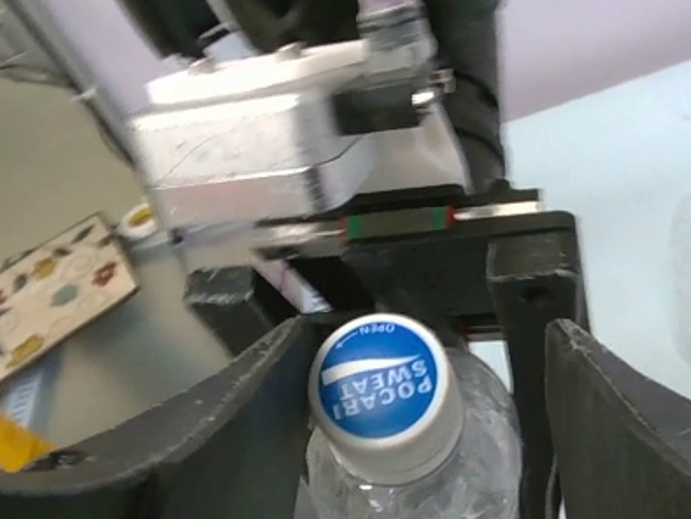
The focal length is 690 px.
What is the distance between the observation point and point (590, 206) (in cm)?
72.4

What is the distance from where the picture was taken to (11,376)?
2.849 ft

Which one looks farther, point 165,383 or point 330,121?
point 165,383

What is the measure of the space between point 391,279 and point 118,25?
716 mm

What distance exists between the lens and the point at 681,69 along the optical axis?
2.679 feet

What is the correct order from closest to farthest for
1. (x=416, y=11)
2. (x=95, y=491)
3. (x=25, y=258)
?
1. (x=95, y=491)
2. (x=416, y=11)
3. (x=25, y=258)

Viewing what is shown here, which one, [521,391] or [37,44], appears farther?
[37,44]

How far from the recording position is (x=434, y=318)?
8.07 inches

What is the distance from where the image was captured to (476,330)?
0.21 m

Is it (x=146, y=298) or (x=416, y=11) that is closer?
(x=416, y=11)

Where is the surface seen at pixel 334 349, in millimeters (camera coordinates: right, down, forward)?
(-2, 19, 145)

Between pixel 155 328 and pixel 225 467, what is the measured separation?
79.0 cm

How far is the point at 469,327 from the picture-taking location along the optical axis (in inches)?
8.17

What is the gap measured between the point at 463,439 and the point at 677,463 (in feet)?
0.35

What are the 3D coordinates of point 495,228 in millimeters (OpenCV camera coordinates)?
(37, -7, 164)

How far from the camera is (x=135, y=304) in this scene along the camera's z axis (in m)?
0.89

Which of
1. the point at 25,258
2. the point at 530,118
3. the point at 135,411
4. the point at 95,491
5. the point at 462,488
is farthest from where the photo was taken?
the point at 25,258

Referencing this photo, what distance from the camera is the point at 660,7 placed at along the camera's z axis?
83.6cm

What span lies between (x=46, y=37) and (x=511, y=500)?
2.513 feet

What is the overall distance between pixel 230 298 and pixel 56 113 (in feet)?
3.87

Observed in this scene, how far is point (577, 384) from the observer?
0.11 metres

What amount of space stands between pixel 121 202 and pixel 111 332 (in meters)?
0.24

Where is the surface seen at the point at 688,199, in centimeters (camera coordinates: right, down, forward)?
(24.1, -4.3, 45.5)
